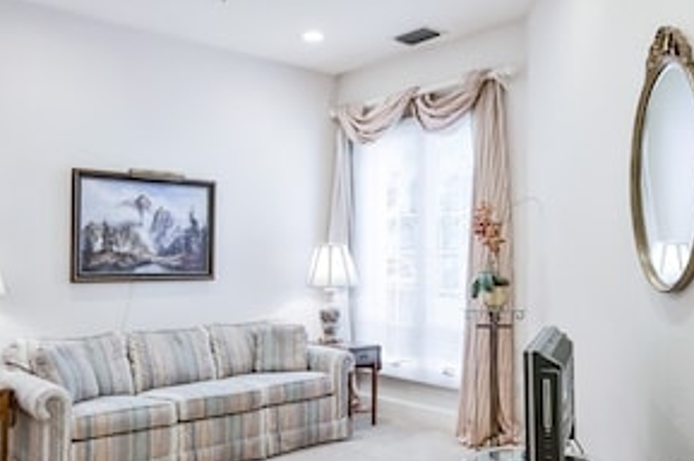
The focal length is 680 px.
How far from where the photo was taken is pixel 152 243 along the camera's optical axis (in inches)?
190

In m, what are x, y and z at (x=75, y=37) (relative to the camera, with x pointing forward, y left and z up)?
(4.50, 1.77, 1.25)

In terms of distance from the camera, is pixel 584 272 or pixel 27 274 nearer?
pixel 584 272

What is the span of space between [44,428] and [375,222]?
3.04 m

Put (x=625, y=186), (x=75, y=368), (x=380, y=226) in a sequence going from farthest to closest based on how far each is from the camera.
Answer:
(x=380, y=226)
(x=75, y=368)
(x=625, y=186)

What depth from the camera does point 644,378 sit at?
2.50 meters

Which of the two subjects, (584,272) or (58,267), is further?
(58,267)

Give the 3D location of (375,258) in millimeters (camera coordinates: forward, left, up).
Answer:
(5656, -240, -241)

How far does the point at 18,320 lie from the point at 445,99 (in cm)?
326

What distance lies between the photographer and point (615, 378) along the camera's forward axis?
2.86 m

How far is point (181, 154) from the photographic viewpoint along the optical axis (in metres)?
5.00

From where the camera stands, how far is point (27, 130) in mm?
4272

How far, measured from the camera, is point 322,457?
434cm

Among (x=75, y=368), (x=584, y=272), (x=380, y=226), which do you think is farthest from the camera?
(x=380, y=226)

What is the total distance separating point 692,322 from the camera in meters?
2.07

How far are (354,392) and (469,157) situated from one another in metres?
1.99

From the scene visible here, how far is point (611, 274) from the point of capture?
114 inches

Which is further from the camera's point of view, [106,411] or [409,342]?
[409,342]

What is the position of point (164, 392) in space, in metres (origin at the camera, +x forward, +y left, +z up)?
(4.18, 1.13, -1.01)

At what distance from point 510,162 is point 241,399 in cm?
238

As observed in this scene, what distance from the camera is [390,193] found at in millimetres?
5589

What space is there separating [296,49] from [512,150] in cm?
182

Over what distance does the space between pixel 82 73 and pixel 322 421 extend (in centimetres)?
283
